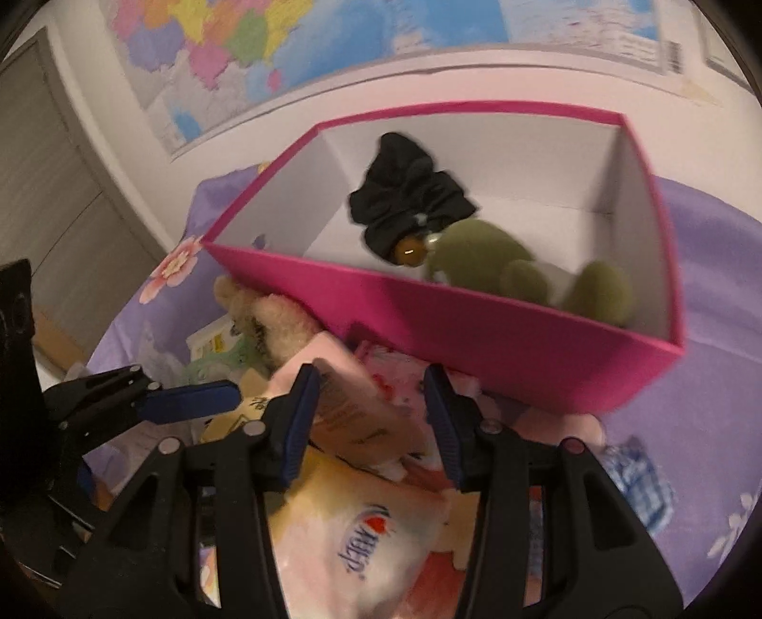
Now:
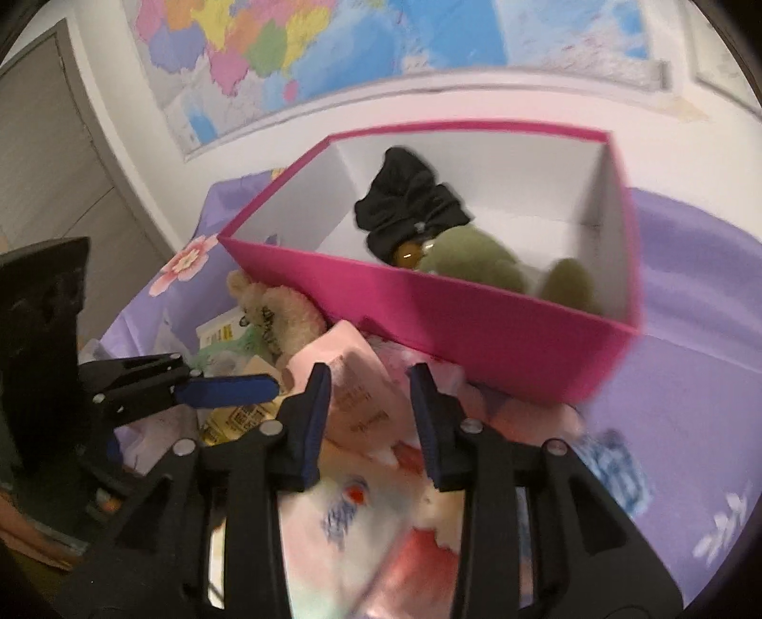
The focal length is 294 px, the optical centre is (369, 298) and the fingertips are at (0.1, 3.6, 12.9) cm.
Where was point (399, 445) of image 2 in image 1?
[405, 458]
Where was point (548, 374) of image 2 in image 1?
[574, 387]
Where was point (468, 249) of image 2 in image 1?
[478, 246]
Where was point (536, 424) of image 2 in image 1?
[556, 433]
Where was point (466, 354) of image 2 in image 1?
[480, 366]
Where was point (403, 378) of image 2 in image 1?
[411, 392]
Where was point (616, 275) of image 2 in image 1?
[645, 274]
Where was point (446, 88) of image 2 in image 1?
[442, 68]
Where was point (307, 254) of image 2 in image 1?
[297, 261]
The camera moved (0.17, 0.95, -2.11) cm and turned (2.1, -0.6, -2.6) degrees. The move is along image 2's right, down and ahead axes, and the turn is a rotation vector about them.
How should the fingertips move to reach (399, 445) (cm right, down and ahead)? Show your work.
In image 1: (405, 458)
Lens distortion: too large to triangulate
Depth by eye ≈ 15.0 cm
Right of the camera ≈ 1.7 cm
Down from the camera ≈ 8.3 cm
Offset = (right, down, depth) − fingertips = (1.7, 8.3, 15.0) − (0.1, 3.6, 12.9) = (1.6, 4.7, 2.1) cm
Would closing now pinch that exact spot? no
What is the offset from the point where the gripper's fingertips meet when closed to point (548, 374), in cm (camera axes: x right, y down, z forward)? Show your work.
In image 1: (574, 387)
Lens distortion: too large to triangulate
Depth by eye ≈ 11.6 cm
Right of the camera ≈ 8.4 cm
Down from the camera ≈ 3.5 cm
Offset = (right, down, depth) − fingertips = (8.4, 3.5, 11.6) − (0.1, 3.6, 12.9) = (8.3, -0.1, -1.3) cm
Would closing now pinch that exact spot? no
